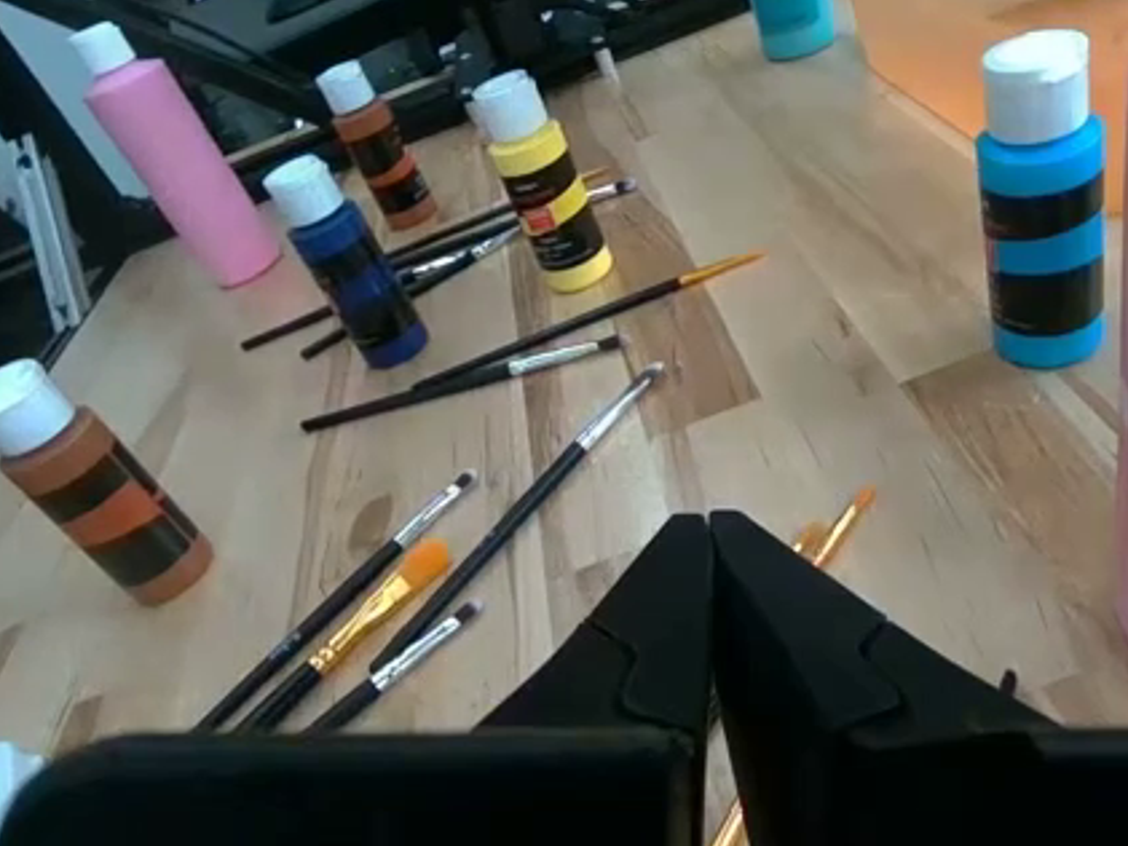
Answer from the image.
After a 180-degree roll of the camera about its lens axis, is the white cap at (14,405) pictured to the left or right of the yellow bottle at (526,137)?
Right.
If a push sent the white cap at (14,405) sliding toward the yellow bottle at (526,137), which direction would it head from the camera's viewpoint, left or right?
Right.
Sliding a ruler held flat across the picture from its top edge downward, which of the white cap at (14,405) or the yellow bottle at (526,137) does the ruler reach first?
The yellow bottle.
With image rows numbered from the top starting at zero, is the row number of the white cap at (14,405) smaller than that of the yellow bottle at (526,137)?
No.
